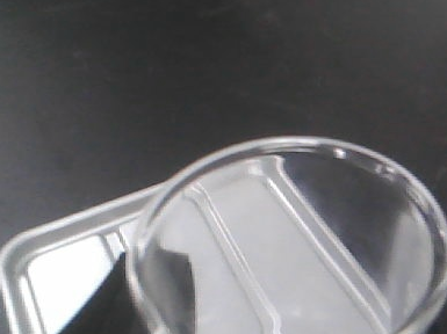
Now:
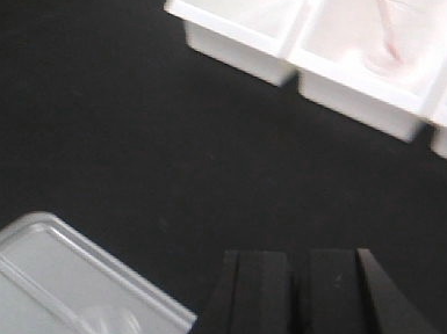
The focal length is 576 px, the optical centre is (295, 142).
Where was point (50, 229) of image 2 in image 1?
[267, 180]
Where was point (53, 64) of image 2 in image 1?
[306, 1]
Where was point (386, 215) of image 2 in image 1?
out of view
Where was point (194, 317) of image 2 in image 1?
out of view
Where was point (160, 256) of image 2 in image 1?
hidden
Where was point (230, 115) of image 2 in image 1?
out of view
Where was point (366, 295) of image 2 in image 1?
on the gripper
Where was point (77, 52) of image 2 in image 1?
out of view
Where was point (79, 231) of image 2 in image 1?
[303, 191]
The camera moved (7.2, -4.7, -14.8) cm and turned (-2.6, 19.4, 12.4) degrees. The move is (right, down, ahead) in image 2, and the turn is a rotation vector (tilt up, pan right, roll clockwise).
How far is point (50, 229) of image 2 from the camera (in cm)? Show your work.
In image 1: (267, 180)
Lens distortion: small
Without the rotation = (267, 180) rotated by (2.6, -19.4, -12.4) degrees = (69, 183)
Shift in y = 183 - 229 = -46 px
Pixels from centre = 183 - 142 = 41 px
Depth = (focal length * move down - pixels from centre * move ahead) / shift = (576 * (-4.7) - 41 * (-14.8)) / (-46) = (-2707.2 - (-606.8)) / (-46) = -2100.4 / (-46) = 45.7 cm
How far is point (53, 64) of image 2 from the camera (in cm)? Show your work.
In image 1: (306, 1)
Lens distortion: small
Without the rotation = (306, 1) rotated by (2.6, -19.4, -12.4) degrees = (68, -14)
Shift in y = -14 - 64 = -78 px
Pixels from centre = -14 - 142 = -156 px
Depth = (focal length * move down - pixels from centre * move ahead) / shift = (576 * (-4.7) - (-156) * (-14.8)) / (-78) = (-2707.2 - 2308.8) / (-78) = -5016 / (-78) = 64.3 cm
